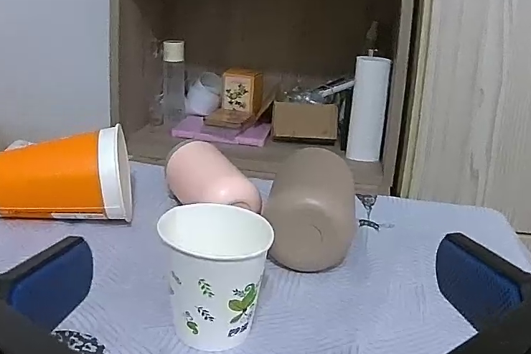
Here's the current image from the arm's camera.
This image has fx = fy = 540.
Question: To carry the orange cup at pixel x=67, y=178 over to the pink cup at pixel x=199, y=174, should the arm head toward the right side of the frame?
Answer: Yes

Question: If this scene were split into depth-ordered layers for compositing, would the layer for the pink cup at pixel x=199, y=174 sit above the layer for the white paper cup at pixel x=219, y=268?
Answer: No

Question: To bring the pink cup at pixel x=199, y=174 into the middle of the view after focusing on the orange cup at pixel x=67, y=178, should I tell the operator to pan left or right?
Answer: Right

Question: Would the lens need a longer focus distance for the orange cup at pixel x=67, y=178 than for the white paper cup at pixel x=219, y=268?
Answer: Yes

Question: Scanning the photo from top to bottom, which of the white paper cup at pixel x=219, y=268 or the pink cup at pixel x=199, y=174 would you reach first?
Answer: The pink cup

